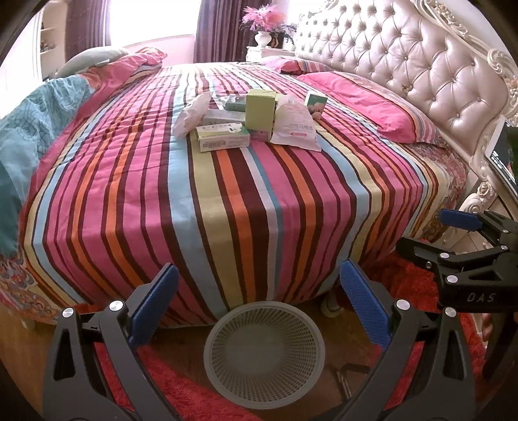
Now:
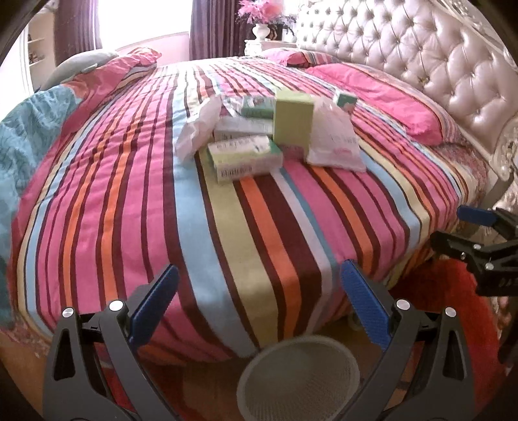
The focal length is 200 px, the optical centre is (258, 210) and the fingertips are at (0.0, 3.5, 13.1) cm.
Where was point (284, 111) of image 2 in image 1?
[252, 103]
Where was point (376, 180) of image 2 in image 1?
[329, 159]
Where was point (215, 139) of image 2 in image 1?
[203, 124]
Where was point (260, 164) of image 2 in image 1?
[232, 140]
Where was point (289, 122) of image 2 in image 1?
[256, 111]
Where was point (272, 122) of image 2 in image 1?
[245, 113]
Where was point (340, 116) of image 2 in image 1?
[301, 109]
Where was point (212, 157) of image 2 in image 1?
[198, 134]
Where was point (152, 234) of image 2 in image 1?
[149, 180]
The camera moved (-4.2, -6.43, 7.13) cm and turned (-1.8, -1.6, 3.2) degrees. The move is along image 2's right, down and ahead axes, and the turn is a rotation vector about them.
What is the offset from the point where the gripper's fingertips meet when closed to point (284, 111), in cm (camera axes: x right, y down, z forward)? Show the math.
Same point in image 1: (252, 103)
Lens distortion: too large to triangulate
Estimated depth ≈ 21.5 cm
Right of the camera ≈ 3.0 cm
Down from the camera ≈ -11.8 cm
From the fingertips = (right, down, depth) − fingertips = (3.0, -11.8, 21.5) − (0.0, 3.5, 13.1) = (3.0, -15.3, 8.4) cm
Would closing now pinch that exact spot? no
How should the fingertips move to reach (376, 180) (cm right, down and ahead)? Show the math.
Same point in image 1: (329, 159)
Lens distortion: too large to triangulate
Estimated depth ≈ 24.6 cm
Right of the camera ≈ 16.8 cm
Down from the camera ≈ -4.2 cm
From the fingertips = (right, down, depth) − fingertips = (16.8, -4.2, 24.6) − (0.0, 3.5, 13.1) = (16.8, -7.7, 11.5) cm
Would closing now pinch that exact spot? no
